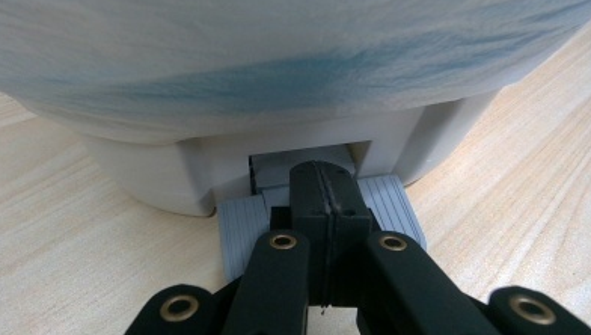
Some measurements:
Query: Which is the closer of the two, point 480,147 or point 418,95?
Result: Point 418,95.
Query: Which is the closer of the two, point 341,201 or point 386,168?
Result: Point 341,201.
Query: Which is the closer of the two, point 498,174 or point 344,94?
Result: Point 344,94.
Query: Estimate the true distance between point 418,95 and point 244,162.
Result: 5.4 centimetres.
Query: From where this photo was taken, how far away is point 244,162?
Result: 10.1 centimetres.
